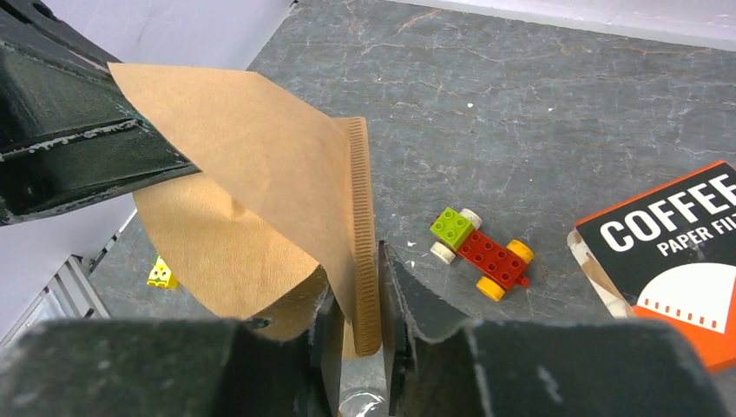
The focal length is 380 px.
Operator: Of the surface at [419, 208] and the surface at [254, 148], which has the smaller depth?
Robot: The nearer to the camera, of the surface at [419, 208] and the surface at [254, 148], is the surface at [254, 148].
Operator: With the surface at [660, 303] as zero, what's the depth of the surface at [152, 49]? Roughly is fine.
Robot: The distance from the camera to the surface at [152, 49] exceeds that to the surface at [660, 303] by 15 in.
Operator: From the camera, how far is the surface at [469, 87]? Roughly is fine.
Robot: The surface at [469, 87] has a depth from the camera of 20 in.
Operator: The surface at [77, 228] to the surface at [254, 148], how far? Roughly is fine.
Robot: The distance of the surface at [77, 228] from the surface at [254, 148] is about 31 in.
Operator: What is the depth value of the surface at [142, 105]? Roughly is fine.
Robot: The surface at [142, 105] lies at roughly 5 in from the camera.
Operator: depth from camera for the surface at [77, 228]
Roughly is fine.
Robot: The depth of the surface at [77, 228] is 28 in.
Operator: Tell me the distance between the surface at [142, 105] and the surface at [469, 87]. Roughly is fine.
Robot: The surface at [142, 105] and the surface at [469, 87] are 18 in apart.
